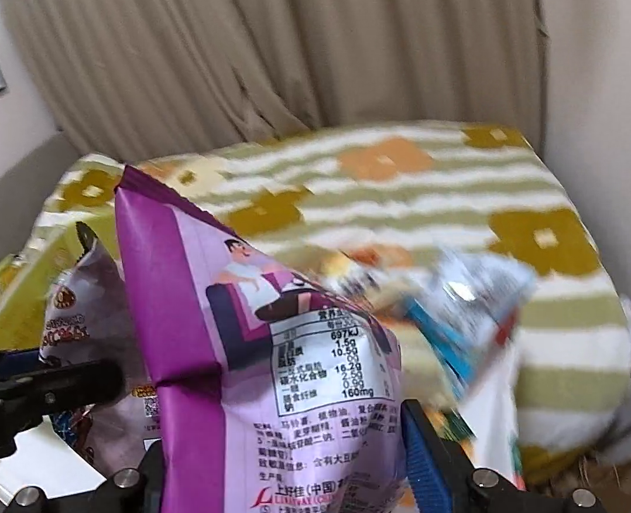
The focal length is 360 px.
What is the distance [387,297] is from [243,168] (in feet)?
3.226

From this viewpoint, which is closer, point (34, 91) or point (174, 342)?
point (174, 342)

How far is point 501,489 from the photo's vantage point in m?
0.064

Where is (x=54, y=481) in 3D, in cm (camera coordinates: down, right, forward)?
(25.0, -31.2, 28.0)

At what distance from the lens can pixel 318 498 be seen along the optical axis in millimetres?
74

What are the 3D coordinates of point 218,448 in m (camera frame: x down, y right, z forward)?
(0.043, -0.022, 0.071)

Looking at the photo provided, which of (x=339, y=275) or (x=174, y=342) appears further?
(x=339, y=275)

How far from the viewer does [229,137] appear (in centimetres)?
149.3

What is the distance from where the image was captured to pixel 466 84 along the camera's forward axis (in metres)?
1.190

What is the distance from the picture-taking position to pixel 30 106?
1.244m

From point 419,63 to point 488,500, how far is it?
1.416 metres

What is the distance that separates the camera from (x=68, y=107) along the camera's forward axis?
136.3 cm

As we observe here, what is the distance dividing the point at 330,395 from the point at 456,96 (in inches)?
56.24

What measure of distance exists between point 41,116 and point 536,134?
2.194 metres

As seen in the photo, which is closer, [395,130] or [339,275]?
[339,275]

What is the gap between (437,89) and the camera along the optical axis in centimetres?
122.8

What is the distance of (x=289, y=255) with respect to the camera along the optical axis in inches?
30.21

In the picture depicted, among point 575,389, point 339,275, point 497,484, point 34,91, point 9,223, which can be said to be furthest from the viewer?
point 34,91

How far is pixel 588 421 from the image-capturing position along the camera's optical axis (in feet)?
1.305

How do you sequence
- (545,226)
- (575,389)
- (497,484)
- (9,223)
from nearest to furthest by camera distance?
(497,484)
(575,389)
(545,226)
(9,223)

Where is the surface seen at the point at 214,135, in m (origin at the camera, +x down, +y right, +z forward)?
(-0.551, -0.438, 1.506)

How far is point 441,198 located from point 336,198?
26.2cm

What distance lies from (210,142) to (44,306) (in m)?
1.214
